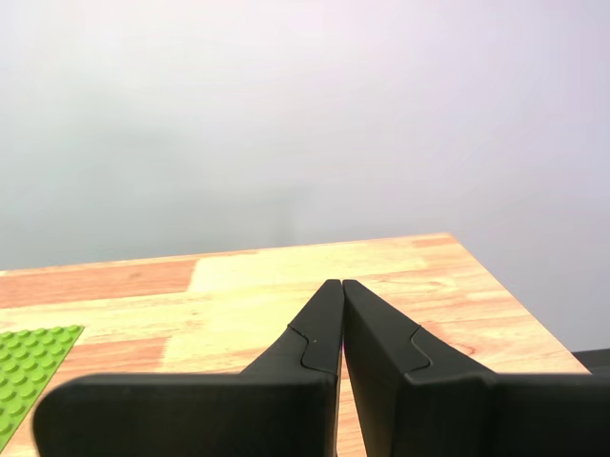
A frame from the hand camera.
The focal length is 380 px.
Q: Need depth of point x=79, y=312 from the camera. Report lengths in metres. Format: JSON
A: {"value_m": 0.416}
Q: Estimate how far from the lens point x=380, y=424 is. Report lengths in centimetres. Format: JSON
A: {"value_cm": 7.0}
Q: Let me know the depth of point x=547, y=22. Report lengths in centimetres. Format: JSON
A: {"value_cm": 91.5}
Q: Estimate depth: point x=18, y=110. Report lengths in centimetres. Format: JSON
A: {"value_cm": 91.4}
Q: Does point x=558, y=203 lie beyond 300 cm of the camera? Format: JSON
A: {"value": false}
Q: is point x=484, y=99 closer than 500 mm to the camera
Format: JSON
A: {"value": false}
